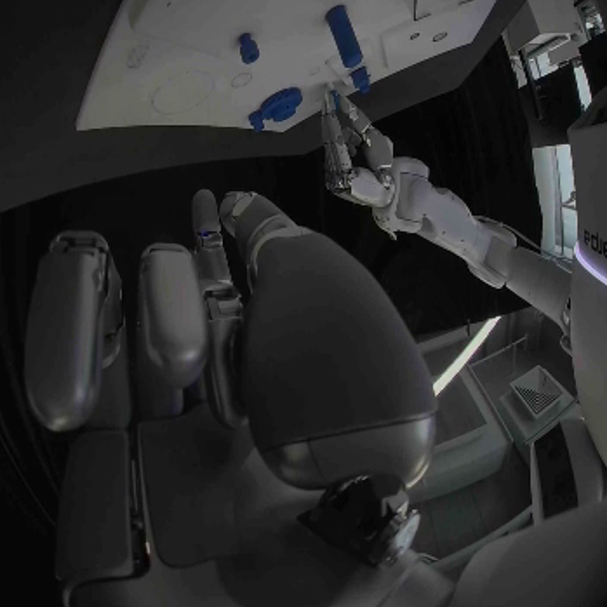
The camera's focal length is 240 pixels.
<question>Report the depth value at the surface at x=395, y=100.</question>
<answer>approximately 0.502 m</answer>
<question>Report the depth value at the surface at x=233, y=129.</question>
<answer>approximately 0.313 m</answer>
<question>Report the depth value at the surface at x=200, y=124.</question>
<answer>approximately 0.227 m</answer>
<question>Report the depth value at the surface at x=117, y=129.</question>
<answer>approximately 0.154 m</answer>
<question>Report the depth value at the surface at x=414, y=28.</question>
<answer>approximately 0.170 m</answer>
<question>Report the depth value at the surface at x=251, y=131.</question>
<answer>approximately 0.355 m</answer>
